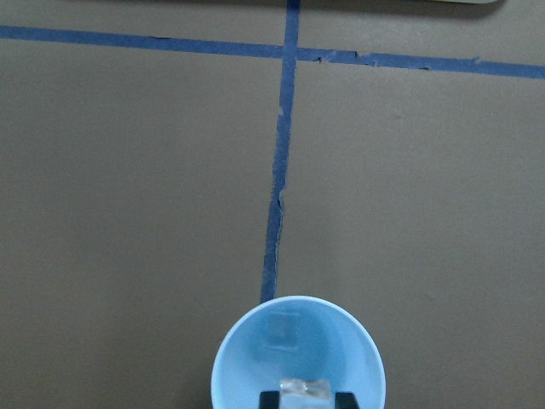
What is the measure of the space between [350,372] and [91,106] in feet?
0.799

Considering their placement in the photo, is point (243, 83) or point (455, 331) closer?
point (455, 331)

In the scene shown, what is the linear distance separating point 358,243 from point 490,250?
0.289 ft

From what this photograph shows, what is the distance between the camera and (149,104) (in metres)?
0.279

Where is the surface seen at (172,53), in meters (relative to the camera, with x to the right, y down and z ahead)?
(-0.073, -0.108, 0.285)

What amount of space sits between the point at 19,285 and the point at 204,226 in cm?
12.9

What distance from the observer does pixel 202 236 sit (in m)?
0.265

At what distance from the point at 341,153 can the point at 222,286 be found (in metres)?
0.121

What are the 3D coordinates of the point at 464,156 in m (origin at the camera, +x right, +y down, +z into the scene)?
(0.132, -0.032, 0.272)

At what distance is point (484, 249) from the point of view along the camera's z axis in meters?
0.263

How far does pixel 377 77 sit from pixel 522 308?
0.600 ft

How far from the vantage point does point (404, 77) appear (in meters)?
0.281

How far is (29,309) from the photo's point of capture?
0.849 feet

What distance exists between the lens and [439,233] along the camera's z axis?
0.868 ft

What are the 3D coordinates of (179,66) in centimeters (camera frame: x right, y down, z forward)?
(-6.8, -9.9, 28.3)

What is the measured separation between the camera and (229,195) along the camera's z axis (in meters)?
0.269

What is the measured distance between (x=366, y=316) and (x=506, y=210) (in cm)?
11.9

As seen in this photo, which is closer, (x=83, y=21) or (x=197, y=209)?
(x=197, y=209)

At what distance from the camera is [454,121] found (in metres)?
0.276

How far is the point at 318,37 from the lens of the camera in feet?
0.937
